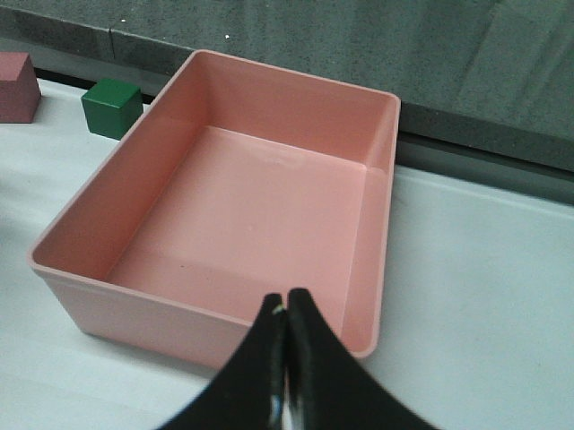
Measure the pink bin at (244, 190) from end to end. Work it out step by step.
Actual span: about 23.8 cm
Edge pixels: (89, 180), (385, 250)
Apparent span = sqrt((385 - 89)^2 + (250 - 180)^2) = 304 px
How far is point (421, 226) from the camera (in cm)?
49.1
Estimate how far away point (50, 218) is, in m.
0.43
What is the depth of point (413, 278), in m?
0.44
